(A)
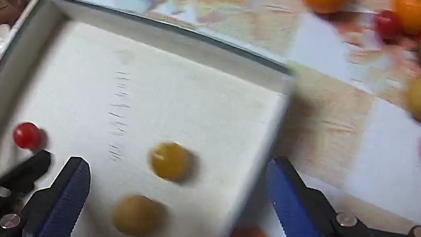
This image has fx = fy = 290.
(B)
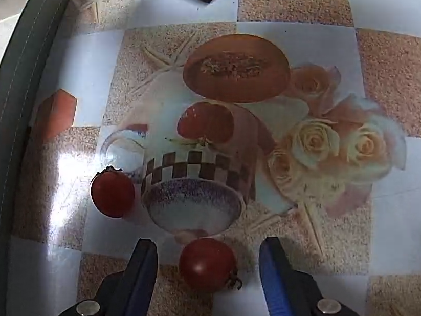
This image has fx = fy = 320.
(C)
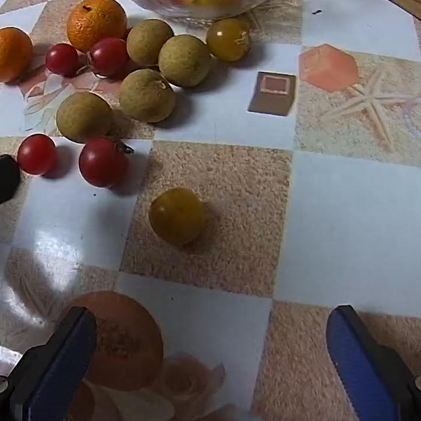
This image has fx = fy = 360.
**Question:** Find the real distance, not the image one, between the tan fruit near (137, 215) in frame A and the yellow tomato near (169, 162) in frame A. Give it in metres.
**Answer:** 0.035

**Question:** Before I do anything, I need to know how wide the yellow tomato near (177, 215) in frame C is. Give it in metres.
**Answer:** 0.021

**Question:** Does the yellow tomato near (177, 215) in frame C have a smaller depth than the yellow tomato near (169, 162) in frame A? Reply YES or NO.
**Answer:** YES

